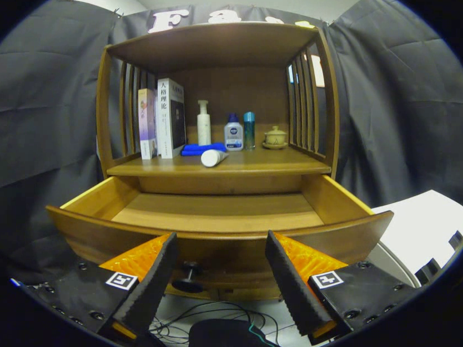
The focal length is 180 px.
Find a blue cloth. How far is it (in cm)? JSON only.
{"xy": [191, 149], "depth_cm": 51.7}
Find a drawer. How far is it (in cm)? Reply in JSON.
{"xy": [115, 217], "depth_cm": 34.7}
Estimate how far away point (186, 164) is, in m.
0.403
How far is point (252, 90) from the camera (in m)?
0.618
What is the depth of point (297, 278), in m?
0.070
